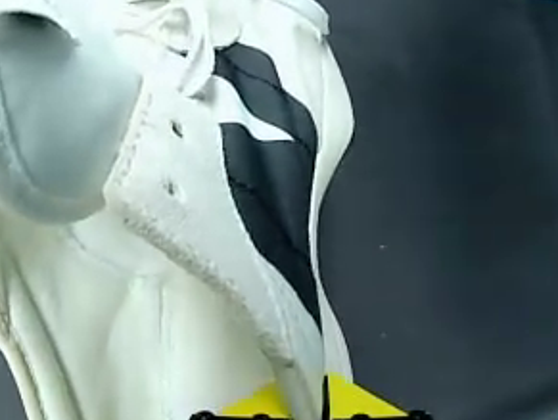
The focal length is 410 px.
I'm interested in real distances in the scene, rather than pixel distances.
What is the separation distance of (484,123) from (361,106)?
0.332ft

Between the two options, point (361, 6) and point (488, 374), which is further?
point (361, 6)

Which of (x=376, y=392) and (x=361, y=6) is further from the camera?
(x=361, y=6)

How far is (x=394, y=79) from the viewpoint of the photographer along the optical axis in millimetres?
300

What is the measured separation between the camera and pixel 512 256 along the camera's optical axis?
0.901 feet

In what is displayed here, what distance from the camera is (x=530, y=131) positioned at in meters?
0.283

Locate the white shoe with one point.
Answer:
[190,254]

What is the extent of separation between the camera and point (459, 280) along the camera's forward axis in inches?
10.93

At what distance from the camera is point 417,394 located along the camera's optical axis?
0.890 feet

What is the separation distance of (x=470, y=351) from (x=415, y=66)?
232 millimetres

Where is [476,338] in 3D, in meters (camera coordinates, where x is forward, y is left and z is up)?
(0.271, -0.150, -0.098)

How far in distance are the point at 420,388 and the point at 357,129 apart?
20.4 centimetres

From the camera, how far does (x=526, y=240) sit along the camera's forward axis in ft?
0.900

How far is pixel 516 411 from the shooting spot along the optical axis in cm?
25.9

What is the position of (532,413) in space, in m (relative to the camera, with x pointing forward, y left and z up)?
(0.256, -0.208, -0.170)

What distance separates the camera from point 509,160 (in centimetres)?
28.3

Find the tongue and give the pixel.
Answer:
(37, 100)

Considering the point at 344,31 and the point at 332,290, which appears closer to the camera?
the point at 332,290

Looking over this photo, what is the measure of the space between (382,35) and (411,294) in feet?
0.689
